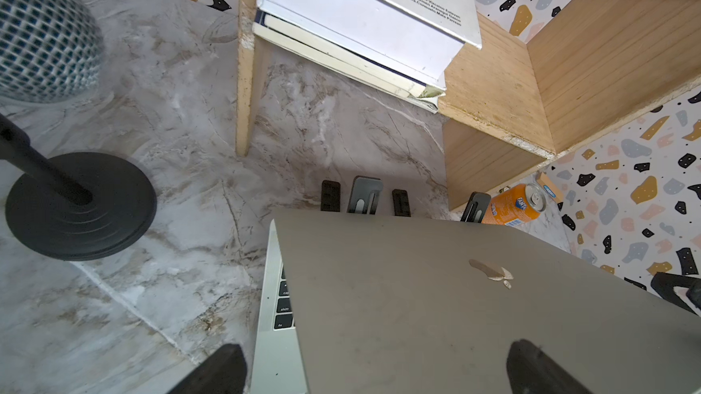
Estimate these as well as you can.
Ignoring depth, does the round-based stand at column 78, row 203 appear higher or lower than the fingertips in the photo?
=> higher
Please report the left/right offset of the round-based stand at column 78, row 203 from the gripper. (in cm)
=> 30.2 centimetres left
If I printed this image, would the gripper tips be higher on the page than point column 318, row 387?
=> yes
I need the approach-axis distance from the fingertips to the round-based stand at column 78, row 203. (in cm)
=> 18.1 centimetres
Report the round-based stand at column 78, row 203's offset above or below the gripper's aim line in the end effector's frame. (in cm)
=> 3.3 centimetres down
